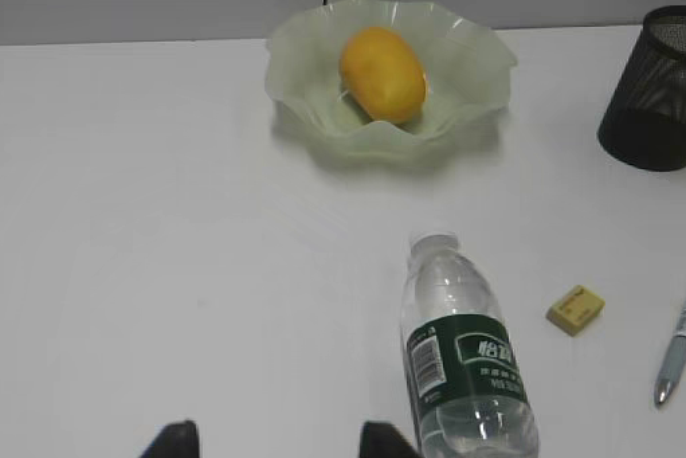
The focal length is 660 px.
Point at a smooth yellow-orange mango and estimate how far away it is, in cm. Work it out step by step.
Pixel: (383, 74)
Endpoints: (356, 98), (413, 51)
Size in pixels = sqrt((413 - 356)^2 + (98 - 51)^2) = 74 px
Real size ≈ 6.2 cm
Distance = focal length * real size / size in pixels = 660 * 6.2 / 74 = 55.3 cm
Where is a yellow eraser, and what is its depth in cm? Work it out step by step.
Pixel: (581, 304)
Endpoints: (564, 297), (588, 322)
Size in pixels = sqrt((588 - 564)^2 + (322 - 297)^2) = 35 px
Real size ≈ 2.2 cm
Distance = focal length * real size / size in pixels = 660 * 2.2 / 35 = 41.5 cm
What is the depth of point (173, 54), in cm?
67.2
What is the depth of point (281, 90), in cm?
55.5
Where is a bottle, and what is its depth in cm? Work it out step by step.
Pixel: (474, 425)
Endpoints: (407, 374), (511, 348)
Size in pixels = sqrt((511 - 407)^2 + (374 - 348)^2) = 107 px
Real size ≈ 5.9 cm
Distance = focal length * real size / size in pixels = 660 * 5.9 / 107 = 36.4 cm
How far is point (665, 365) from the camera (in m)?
0.413
